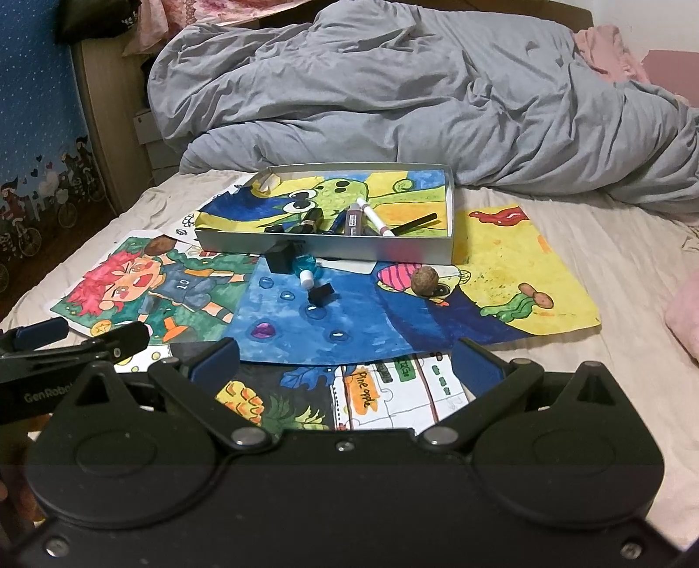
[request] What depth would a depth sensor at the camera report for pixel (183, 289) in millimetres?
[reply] 369
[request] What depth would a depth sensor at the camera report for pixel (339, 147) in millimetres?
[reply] 572
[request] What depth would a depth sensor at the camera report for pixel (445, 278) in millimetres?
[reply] 330
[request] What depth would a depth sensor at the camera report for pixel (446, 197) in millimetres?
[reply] 489
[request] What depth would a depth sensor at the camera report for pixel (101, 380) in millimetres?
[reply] 66
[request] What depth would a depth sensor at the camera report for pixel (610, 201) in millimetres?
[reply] 435
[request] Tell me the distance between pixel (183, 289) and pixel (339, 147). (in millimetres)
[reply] 372
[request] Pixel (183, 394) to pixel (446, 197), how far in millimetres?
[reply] 486
